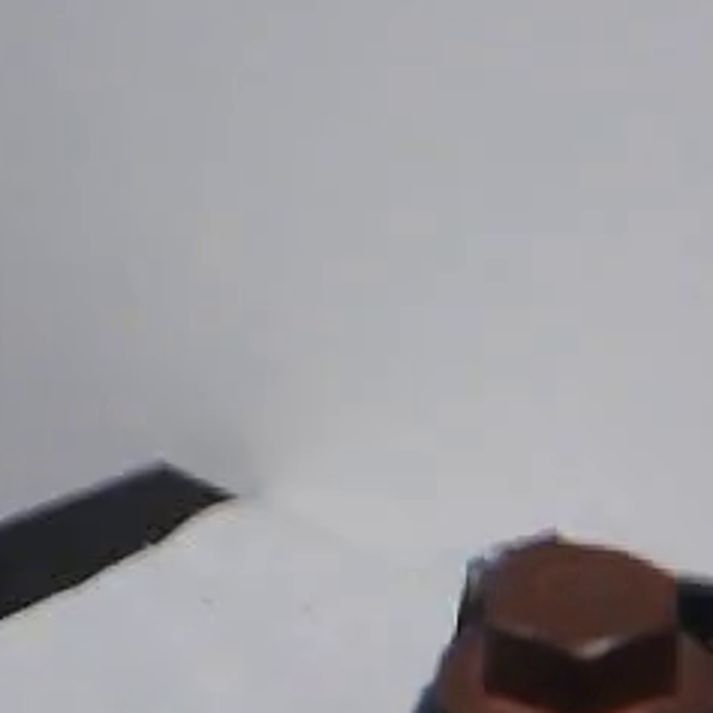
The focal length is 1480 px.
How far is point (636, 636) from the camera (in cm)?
10.4
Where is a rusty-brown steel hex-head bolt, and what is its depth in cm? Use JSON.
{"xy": [576, 675], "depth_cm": 10.2}
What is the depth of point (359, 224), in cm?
77.6
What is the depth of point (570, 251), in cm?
73.2
